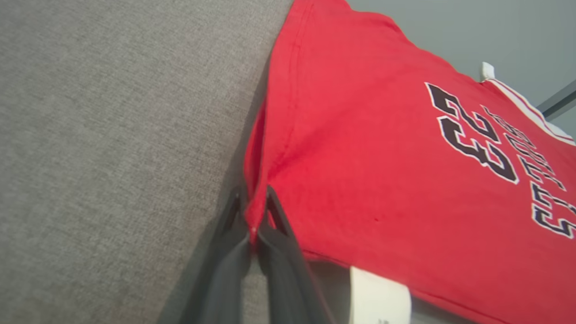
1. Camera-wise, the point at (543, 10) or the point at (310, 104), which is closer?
the point at (310, 104)
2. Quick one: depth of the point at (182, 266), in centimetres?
approximately 10.4 cm
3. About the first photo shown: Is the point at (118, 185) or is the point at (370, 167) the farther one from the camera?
the point at (370, 167)
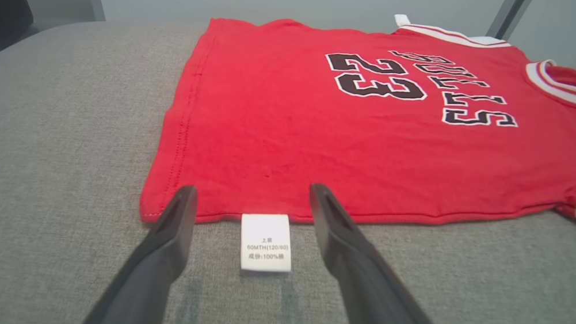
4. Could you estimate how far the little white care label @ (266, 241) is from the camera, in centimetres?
approximately 14.9 cm
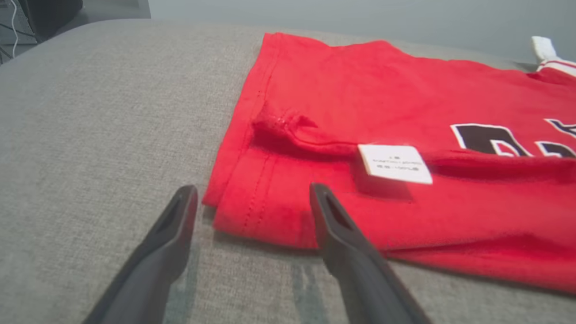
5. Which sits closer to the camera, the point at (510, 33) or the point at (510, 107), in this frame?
the point at (510, 107)
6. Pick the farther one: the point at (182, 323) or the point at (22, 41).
the point at (22, 41)
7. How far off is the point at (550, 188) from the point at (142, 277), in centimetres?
approximately 19.7 cm
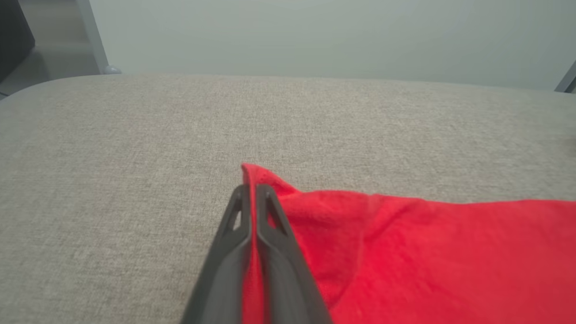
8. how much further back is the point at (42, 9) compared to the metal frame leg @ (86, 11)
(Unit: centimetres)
approximately 105.9 cm
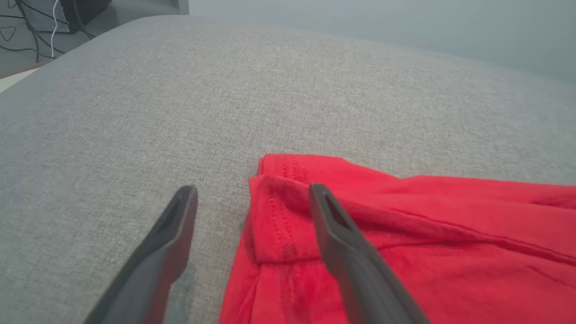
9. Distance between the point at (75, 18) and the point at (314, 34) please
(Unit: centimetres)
approximately 113.3 cm
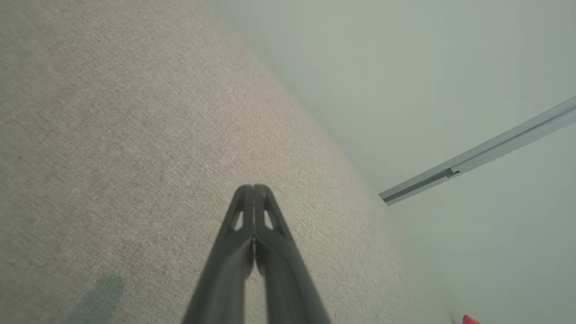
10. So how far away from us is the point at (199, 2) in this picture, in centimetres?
approximately 36.5 cm
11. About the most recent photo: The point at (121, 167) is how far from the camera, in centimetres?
approximately 16.1 cm
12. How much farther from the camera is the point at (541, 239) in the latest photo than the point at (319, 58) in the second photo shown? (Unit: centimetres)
64.5 cm
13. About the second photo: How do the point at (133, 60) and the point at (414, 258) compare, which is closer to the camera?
the point at (414, 258)
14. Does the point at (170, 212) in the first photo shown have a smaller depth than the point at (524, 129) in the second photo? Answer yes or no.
yes
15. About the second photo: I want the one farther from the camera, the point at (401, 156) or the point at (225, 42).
the point at (225, 42)
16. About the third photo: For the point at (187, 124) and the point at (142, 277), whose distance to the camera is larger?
the point at (187, 124)
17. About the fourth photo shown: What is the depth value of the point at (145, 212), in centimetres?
approximately 14.7 cm
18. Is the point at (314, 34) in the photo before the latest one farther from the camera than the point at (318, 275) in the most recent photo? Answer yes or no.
yes
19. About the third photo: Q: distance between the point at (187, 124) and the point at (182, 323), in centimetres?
approximately 11.8 cm
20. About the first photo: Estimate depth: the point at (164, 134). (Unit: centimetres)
approximately 12.5 cm
